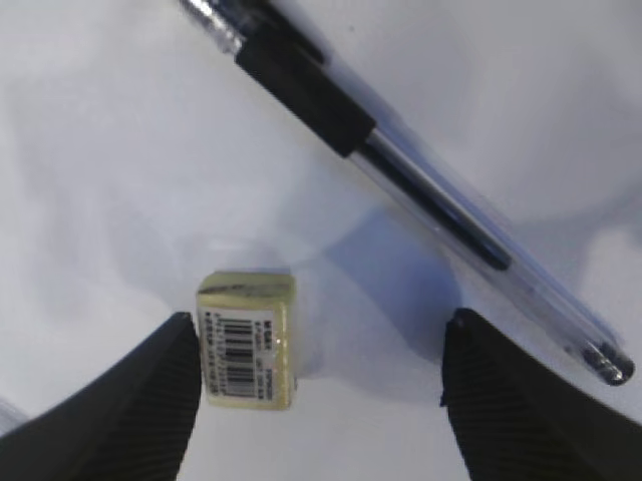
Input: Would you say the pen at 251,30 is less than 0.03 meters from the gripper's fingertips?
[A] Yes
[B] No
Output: B
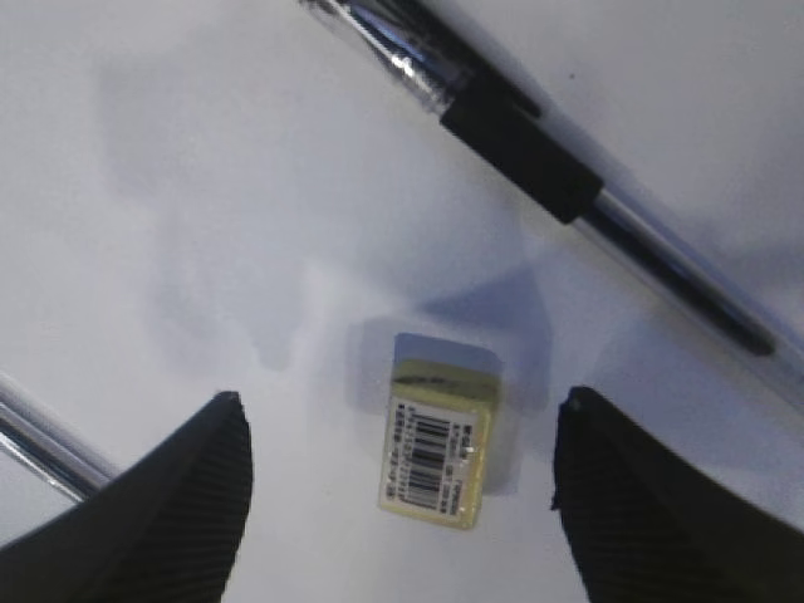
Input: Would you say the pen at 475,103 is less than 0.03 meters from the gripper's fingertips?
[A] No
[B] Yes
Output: A
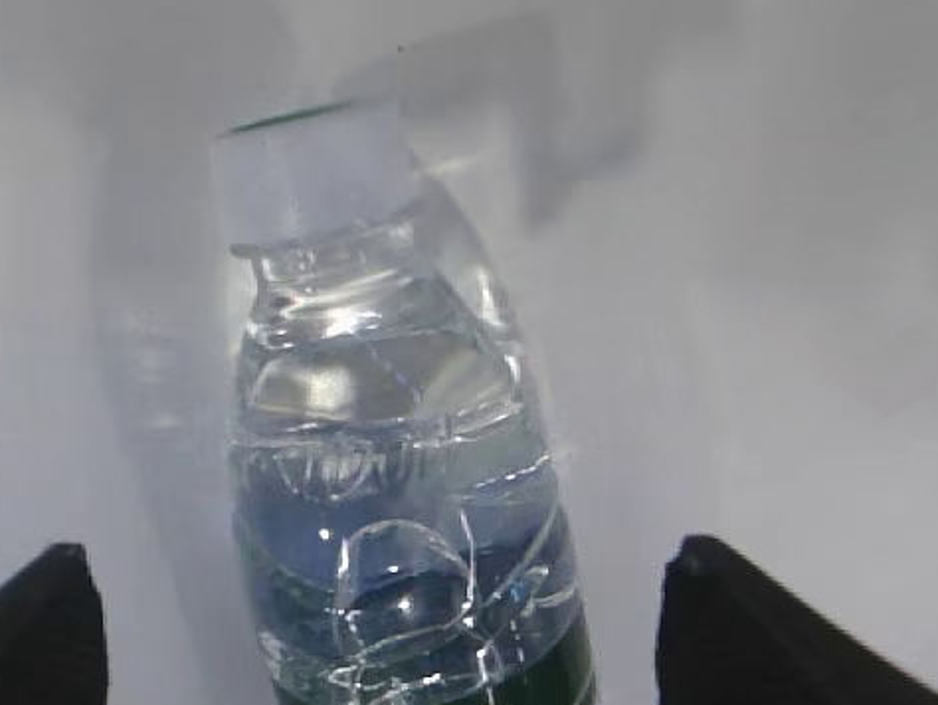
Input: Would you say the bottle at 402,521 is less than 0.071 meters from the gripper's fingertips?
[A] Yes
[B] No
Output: A
